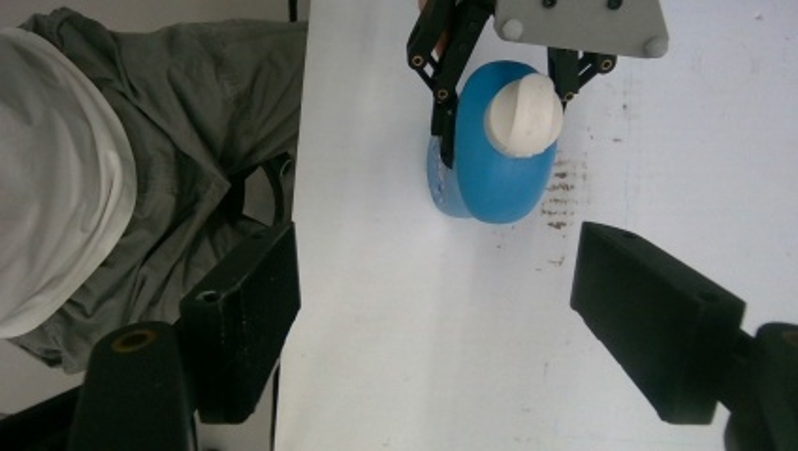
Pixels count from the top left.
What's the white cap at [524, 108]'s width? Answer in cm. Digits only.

3.4

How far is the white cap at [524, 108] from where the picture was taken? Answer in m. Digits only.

0.174

